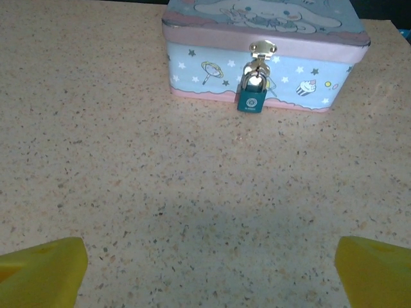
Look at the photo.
1. To aim the TCP right at the padlock at (250, 99), is that up or down in the image?
Up
2. What's the depth to the padlock at (250, 99)?
24.7 centimetres
3. Sideways distance, fingertips to the padlock at (250, 99)?
4.2 centimetres to the right
